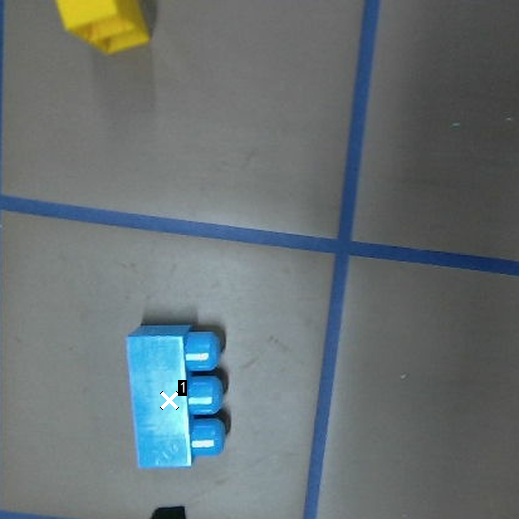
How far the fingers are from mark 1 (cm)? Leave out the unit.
25.9

